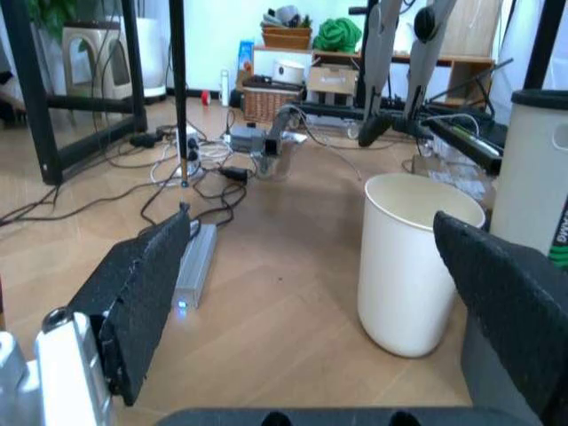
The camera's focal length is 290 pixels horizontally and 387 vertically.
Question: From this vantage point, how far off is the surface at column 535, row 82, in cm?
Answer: 90.9

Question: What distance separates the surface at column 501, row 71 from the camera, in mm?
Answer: 2020

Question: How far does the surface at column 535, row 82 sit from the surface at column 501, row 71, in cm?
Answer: 141.0

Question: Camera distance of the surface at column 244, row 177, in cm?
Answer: 129.8

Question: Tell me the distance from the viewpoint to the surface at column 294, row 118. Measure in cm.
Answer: 197.6

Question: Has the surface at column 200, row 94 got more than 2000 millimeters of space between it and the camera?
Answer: Yes

